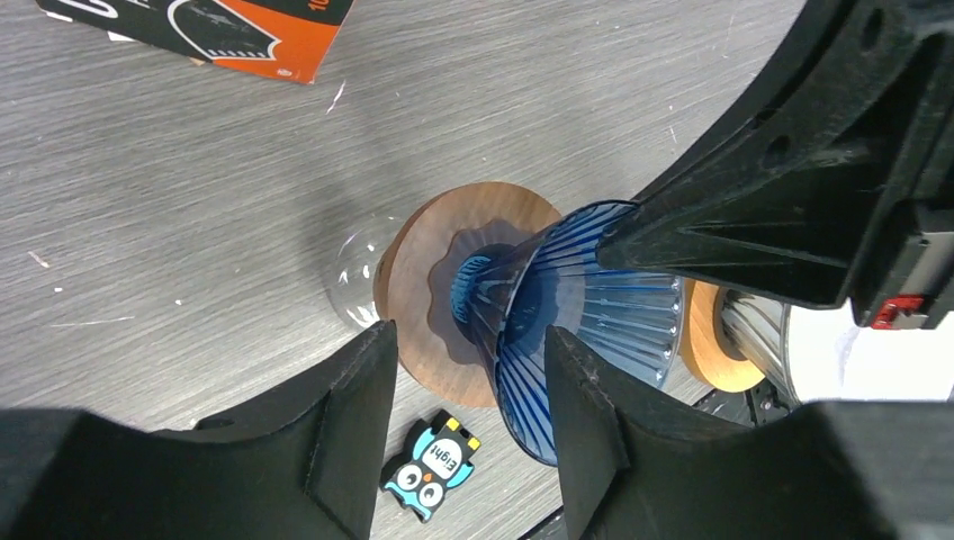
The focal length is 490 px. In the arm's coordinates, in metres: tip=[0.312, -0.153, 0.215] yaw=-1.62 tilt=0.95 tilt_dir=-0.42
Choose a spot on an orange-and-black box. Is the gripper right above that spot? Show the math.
Orange-and-black box: pixel (267, 38)
Spot straight below the gripper: (411, 315)
Gap right in the picture ≈ -0.049 m
Gap up in the picture ≈ 0.134 m
Picture right, in the arm's axes = (cos(yaw), sin(yaw)) = (cos(-1.62), sin(-1.62)) = (-0.049, -0.999)
Picture up, in the arm's axes = (-sin(yaw), cos(yaw)) = (0.999, -0.049)
Move = gap right × picture right + gap up × picture up = -0.049 × (-0.049, -0.999) + 0.134 × (0.999, -0.049) = (0.136, 0.042) m
Goal = tip + move = (0.312, -0.153) + (0.136, 0.042) = (0.448, -0.111) m
Length of the move = √(0.136² + 0.042²) = 0.142 m
Lined up (within 0.02 m)? 0.142 ≥ 0.02, so no
